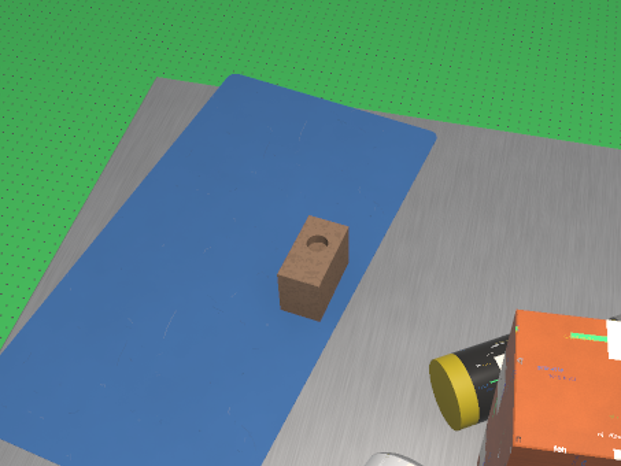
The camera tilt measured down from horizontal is 50 deg.
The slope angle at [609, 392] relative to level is 0 deg.
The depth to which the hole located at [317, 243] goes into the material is 1 centimetre.
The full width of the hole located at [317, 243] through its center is 2 centimetres.
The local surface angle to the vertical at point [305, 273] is 89 deg.
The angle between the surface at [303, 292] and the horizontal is 90 deg.
